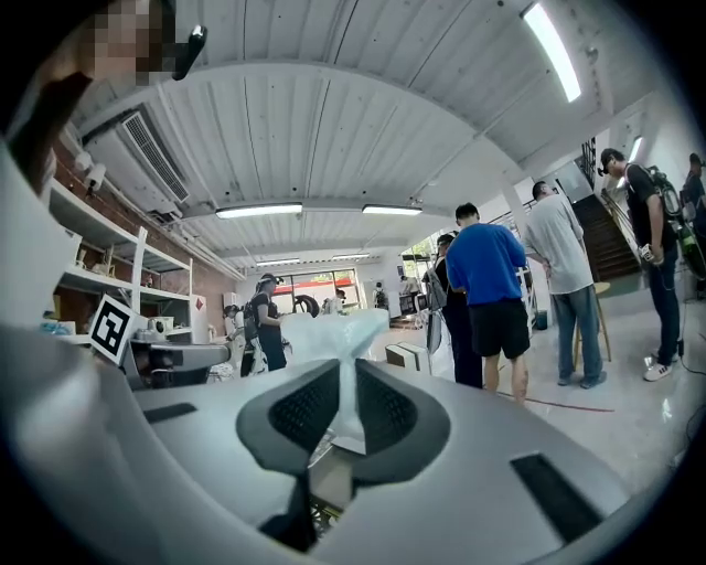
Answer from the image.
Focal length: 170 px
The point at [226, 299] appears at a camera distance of 4.01 meters.
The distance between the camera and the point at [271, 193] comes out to 2.27 meters.
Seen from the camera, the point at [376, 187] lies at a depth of 2.57 meters.
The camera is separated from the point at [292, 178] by 2.07 meters.
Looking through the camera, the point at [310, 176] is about 2.10 meters away.
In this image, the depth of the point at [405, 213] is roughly 2.83 meters.
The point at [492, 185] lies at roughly 2.52 meters from the camera.
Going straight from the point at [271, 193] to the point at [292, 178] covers 0.46 meters.
